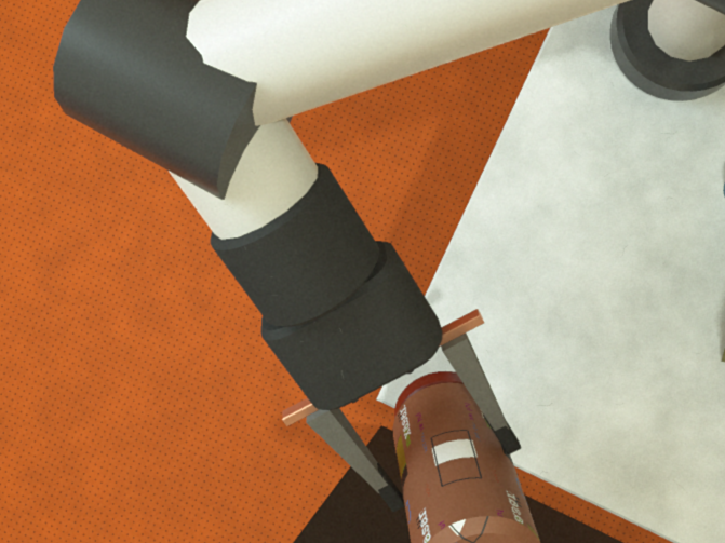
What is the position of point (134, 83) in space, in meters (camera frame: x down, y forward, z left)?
(-0.081, 0.390, 0.098)

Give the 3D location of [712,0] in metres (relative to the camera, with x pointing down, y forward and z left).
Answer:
(-0.160, 0.530, -0.207)

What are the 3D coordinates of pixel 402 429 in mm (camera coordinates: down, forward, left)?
(99, 567, -25)

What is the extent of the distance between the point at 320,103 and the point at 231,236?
8.3cm

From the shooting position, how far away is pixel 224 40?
0.380 metres

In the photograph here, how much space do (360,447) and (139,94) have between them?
0.241 meters

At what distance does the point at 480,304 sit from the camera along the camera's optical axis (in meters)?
0.690

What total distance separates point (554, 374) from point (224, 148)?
381 mm

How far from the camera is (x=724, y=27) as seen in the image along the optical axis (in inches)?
23.10

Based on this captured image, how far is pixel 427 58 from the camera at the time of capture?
14.47 inches

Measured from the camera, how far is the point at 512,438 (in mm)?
528

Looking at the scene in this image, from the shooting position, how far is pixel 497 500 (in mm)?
481

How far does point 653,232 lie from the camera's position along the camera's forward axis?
26.87 inches

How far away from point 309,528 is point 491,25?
19.25 inches

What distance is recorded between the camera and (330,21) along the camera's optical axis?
1.182 ft

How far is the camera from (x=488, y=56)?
5.303 ft
